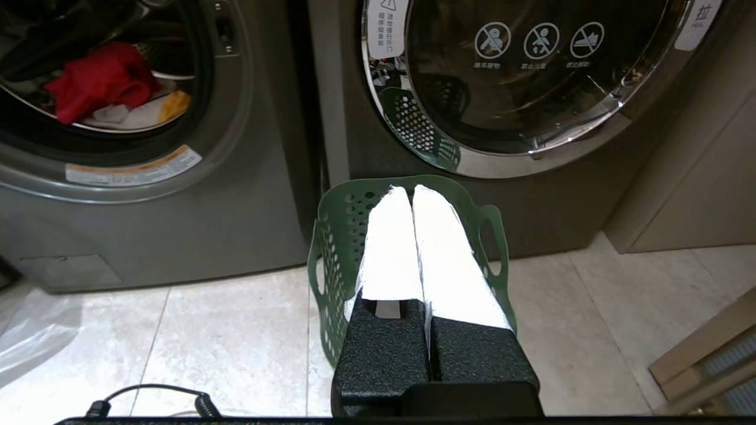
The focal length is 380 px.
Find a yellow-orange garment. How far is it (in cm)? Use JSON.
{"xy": [179, 96], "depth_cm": 78.8}
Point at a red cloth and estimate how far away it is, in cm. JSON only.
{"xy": [108, 78], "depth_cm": 70.4}
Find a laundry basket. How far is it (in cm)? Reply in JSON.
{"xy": [350, 199], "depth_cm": 74.2}
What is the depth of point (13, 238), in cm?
73.9
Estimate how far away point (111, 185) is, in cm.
70.9
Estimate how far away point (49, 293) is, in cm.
89.3
